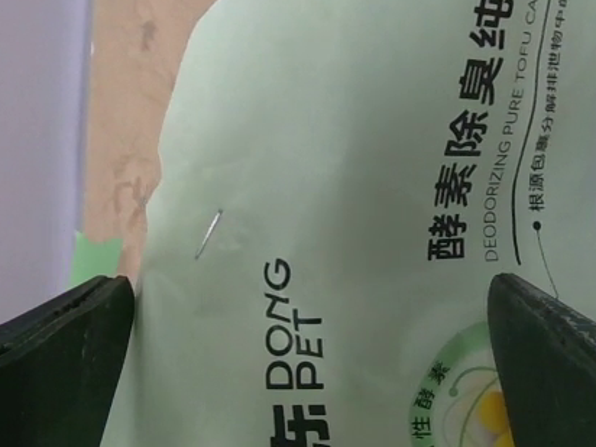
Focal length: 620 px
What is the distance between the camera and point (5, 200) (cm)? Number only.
52.0
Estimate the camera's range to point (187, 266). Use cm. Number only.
12.5
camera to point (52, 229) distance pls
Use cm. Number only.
55.2
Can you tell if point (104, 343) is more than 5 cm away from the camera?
Yes.
